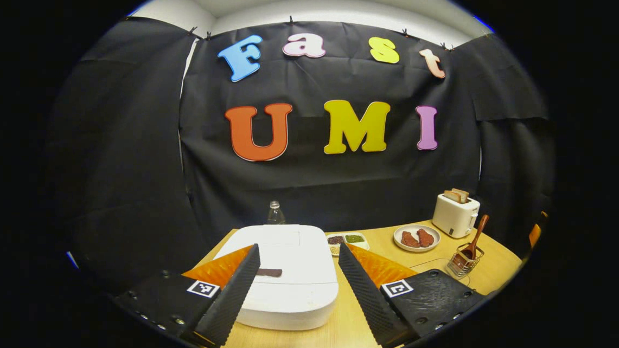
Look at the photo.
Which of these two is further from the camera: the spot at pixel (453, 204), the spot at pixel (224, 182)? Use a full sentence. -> Between the spot at pixel (453, 204) and the spot at pixel (224, 182), the one lying at greater depth is the spot at pixel (224, 182).
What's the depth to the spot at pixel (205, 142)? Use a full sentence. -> Seen from the camera, the spot at pixel (205, 142) lies at a depth of 762mm.
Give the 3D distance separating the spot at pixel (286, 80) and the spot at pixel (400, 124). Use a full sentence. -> The distance of the spot at pixel (286, 80) from the spot at pixel (400, 124) is about 648mm.
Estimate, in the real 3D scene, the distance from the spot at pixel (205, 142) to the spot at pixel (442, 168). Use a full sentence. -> The actual distance between the spot at pixel (205, 142) and the spot at pixel (442, 168) is close to 1375mm.
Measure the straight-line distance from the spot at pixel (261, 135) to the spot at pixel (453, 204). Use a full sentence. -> The distance from the spot at pixel (261, 135) to the spot at pixel (453, 204) is 926mm.
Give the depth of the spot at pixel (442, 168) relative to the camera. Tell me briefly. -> The spot at pixel (442, 168) sits 847mm from the camera.
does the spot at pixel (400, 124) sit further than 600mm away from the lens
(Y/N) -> Y
